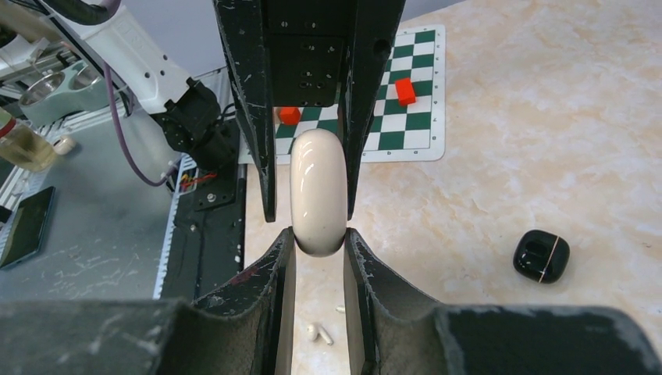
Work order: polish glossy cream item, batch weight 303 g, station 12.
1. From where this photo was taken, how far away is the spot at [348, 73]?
0.158 m
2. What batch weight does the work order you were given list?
303 g
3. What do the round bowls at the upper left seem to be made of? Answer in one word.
Metal
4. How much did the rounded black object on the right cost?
I can't tell its price from the photo.
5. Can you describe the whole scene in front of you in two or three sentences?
A glossy cream oblong object is held upright between dark gripper fingers over a pale, marbled surface. Behind it is a green and white chequered mat with red blocks, and a rounded black object lies to the right. On the left there is a white robot arm with cables, beside a grey work surface.
